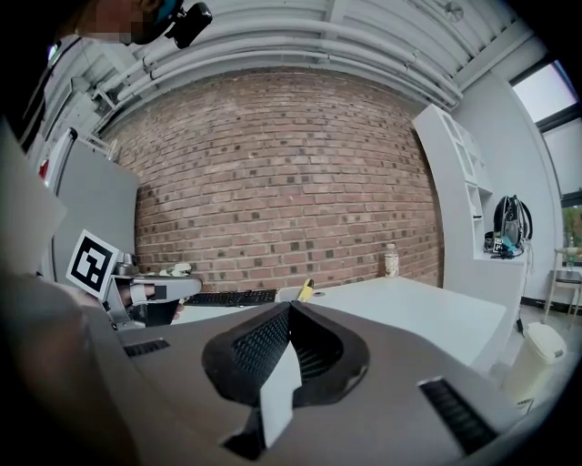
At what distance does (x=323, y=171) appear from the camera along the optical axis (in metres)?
0.708

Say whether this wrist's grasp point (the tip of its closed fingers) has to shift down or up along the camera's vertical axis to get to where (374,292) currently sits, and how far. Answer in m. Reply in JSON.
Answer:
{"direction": "down", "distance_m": 0.198}

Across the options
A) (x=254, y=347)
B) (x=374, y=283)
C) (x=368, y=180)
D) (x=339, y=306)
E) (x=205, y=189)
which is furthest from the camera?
(x=368, y=180)

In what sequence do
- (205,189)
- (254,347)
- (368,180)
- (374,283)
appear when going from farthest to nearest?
1. (368,180)
2. (205,189)
3. (374,283)
4. (254,347)

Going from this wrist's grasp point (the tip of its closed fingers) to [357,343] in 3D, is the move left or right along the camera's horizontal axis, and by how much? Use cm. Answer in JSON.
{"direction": "right", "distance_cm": 3.7}

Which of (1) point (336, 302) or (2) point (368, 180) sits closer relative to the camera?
(1) point (336, 302)

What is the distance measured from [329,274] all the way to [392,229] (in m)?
0.479

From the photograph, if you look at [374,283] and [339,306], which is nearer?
[339,306]

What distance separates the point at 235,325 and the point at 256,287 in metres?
0.645

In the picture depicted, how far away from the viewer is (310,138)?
28.00 inches

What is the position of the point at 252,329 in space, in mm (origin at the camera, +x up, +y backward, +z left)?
(-51, -64, 22)

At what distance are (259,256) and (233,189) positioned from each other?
0.371 meters

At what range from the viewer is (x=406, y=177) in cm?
75.7

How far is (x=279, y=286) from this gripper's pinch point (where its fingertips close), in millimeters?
598

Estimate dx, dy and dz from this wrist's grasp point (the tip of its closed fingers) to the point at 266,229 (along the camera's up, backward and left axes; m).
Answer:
(0.074, -0.565, 0.120)

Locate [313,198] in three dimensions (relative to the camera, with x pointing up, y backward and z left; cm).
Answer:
(18.3, -69.6, -10.8)

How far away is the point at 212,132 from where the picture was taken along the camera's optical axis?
0.666m

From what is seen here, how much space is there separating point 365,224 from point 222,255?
781mm

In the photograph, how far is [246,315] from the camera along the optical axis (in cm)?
8.1

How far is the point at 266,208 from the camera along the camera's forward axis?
0.676 m

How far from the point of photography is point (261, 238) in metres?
0.668

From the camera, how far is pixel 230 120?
0.678 metres

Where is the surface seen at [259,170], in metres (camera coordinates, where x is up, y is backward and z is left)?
(0.336, -0.680, 0.175)

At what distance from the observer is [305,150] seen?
2.313ft

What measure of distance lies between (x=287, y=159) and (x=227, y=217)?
17.54 inches

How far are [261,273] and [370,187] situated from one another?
782 millimetres

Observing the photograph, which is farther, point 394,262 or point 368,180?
point 368,180
